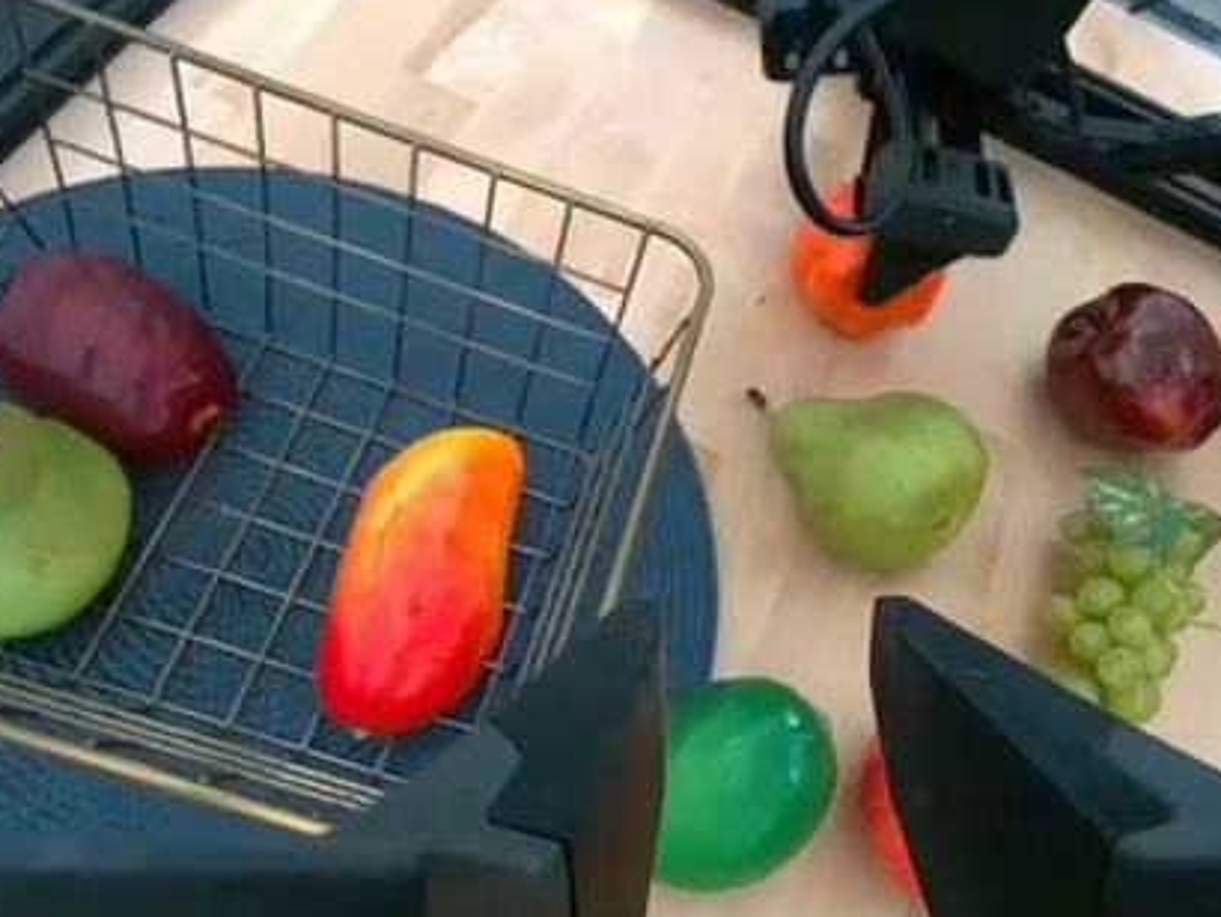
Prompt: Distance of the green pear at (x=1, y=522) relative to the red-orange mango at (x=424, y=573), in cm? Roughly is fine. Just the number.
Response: 13

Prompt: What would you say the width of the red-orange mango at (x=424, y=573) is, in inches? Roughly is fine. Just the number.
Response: 2

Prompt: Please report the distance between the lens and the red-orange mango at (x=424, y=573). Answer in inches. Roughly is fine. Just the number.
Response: 13

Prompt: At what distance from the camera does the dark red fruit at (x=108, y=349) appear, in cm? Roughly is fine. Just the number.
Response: 34

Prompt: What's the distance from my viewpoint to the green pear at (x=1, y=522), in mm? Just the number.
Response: 300

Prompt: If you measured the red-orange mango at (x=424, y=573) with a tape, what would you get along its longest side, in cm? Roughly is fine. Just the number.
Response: 11

